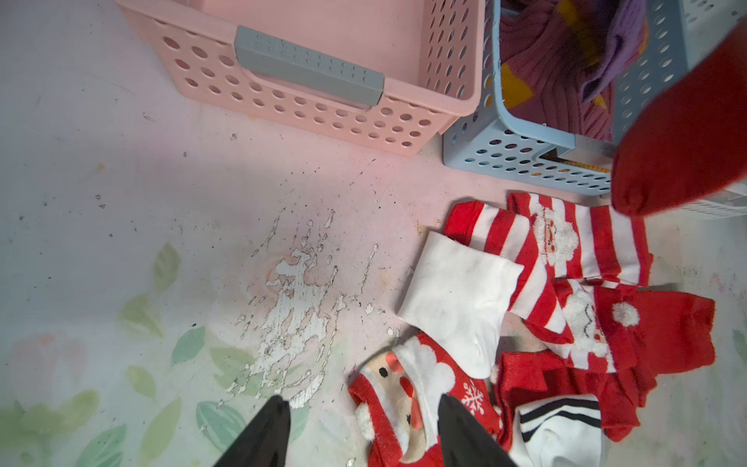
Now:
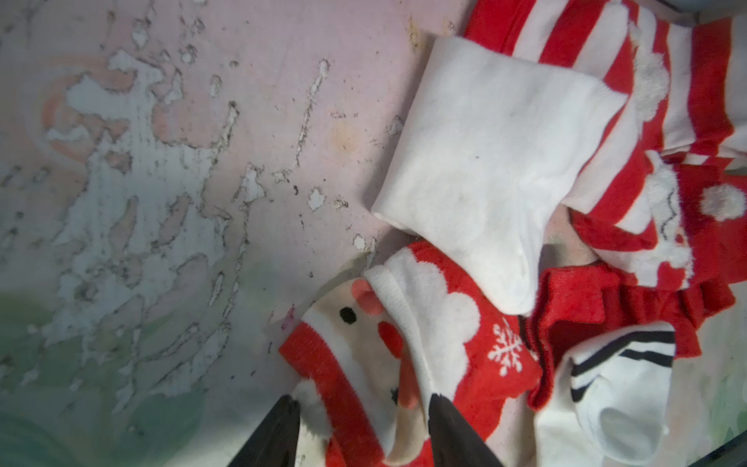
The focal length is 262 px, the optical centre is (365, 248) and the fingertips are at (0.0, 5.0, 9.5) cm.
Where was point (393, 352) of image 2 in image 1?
[408, 394]
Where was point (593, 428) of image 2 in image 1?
out of view
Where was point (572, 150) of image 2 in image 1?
[500, 290]
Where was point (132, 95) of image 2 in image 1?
[297, 266]
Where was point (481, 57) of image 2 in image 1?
[451, 244]
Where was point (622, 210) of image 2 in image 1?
[546, 319]
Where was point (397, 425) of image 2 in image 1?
[409, 438]
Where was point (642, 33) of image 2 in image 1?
[556, 211]
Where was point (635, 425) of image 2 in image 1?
out of view
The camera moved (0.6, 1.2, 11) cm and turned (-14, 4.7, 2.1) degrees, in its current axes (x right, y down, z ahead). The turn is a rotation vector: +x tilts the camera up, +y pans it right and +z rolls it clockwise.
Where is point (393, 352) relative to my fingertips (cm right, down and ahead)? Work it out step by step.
Match in image 1: (408, 394)
Lens distortion: small, but non-square pixels can throw off triangulation
Depth ≈ 10.4 cm
Right of the camera ≈ 1.1 cm
Down from the camera ≈ 3.9 cm
Offset = (right, down, depth) - fingertips = (1.1, 3.9, 10.4) - (0.0, 5.0, 9.5) = (1.1, -1.1, 0.9) cm
If I closed now, would that point be between the fingertips? maybe
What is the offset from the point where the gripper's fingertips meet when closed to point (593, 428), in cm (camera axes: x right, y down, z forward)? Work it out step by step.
Match in image 1: out of view, so can't triangulate
Depth ≈ 14.2 cm
Right of the camera ≈ 12.5 cm
Down from the camera ≈ 9.1 cm
Offset = (right, down, depth) - fingertips = (12.5, 9.1, 14.2) - (0.0, 5.0, 9.5) = (12.5, 4.1, 4.7) cm
If I closed now, would that point be between the fingertips? no
